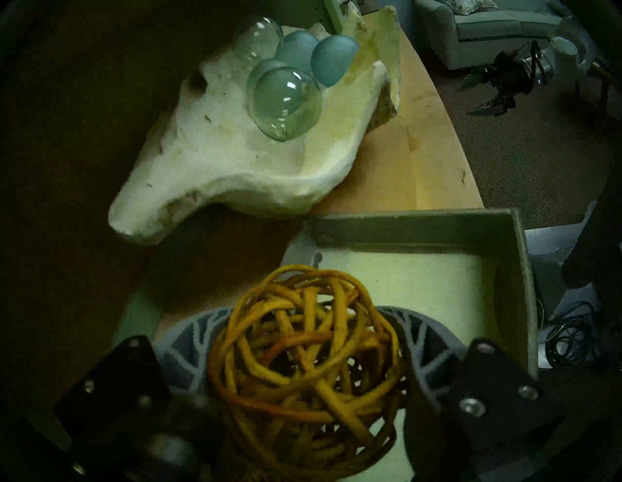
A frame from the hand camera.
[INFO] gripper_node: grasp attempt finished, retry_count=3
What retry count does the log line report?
The log line reports a retry count of 3.
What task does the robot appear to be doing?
It seems to be moving an object into or out of a tray using its gripper.
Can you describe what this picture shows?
A robot gripper holds a woven yellow-brown ball over a shallow tray on a wooden table, with a pale, irregularly shaped bowl holding glassy spheres behind it, and a sofa and another robot gripper in the background.
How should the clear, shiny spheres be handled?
Grip them gently and avoid dropping them, since they look like glass and could break.
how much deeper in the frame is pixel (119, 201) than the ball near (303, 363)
5.3 inches farther.
